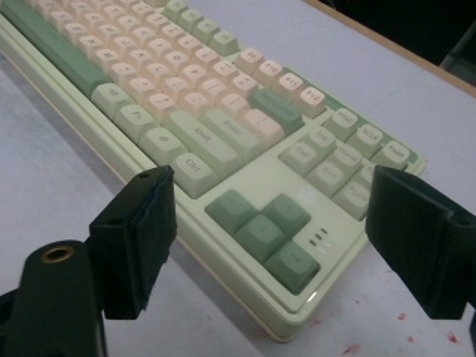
A grasp on one of the arrow keys requires a jaw opening of about 1.8 centimeters.
Along the camera's viewing axis, the arrow keys are 14.8 centimeters out.
